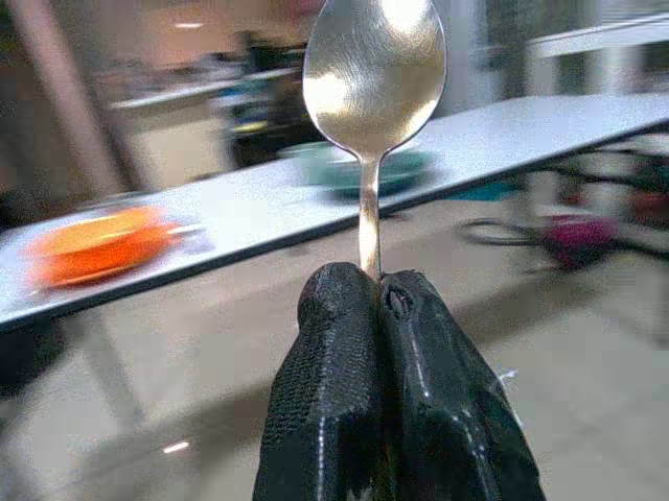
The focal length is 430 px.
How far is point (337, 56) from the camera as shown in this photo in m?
0.127

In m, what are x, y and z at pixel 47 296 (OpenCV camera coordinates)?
(-0.360, 0.058, 0.527)

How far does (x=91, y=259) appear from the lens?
0.550 m

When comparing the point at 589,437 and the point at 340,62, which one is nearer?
the point at 340,62

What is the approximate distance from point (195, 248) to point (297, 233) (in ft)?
0.496

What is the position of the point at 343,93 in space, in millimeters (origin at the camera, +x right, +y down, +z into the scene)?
(2, -46, 126)

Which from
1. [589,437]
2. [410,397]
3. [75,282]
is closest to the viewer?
[410,397]

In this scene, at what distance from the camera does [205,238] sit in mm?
656

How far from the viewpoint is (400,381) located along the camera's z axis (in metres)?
0.063

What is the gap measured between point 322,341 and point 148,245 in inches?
23.49

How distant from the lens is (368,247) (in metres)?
0.105

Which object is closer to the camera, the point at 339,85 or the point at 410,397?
the point at 410,397

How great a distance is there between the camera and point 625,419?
0.935 m

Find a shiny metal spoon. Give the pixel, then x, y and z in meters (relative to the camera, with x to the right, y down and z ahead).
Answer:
[368,78], at (0.009, -0.050, 0.123)

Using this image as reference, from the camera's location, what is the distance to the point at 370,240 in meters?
0.108

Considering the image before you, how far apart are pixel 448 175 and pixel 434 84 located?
609mm

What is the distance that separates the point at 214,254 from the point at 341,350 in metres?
0.535

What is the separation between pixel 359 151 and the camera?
12.4 centimetres
